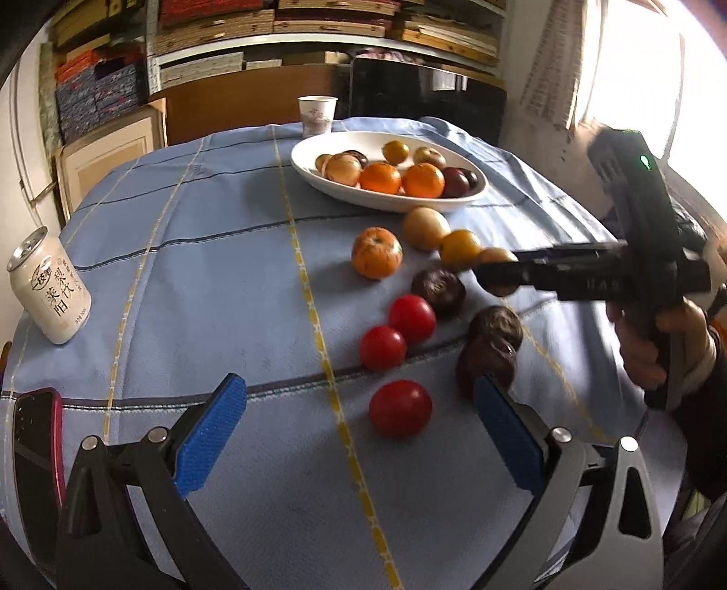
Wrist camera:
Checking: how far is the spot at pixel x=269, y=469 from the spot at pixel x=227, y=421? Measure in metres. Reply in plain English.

The vector from the spot at pixel x=269, y=469 to the spot at pixel x=227, y=421 has a length of 0.054 m.

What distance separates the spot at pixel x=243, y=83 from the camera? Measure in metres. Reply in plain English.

The spot at pixel x=243, y=83 lies at roughly 0.895 m from the camera.

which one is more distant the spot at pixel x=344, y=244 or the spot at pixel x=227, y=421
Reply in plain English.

Of the spot at pixel x=344, y=244 and the spot at pixel x=227, y=421, the camera is farther from the spot at pixel x=344, y=244.

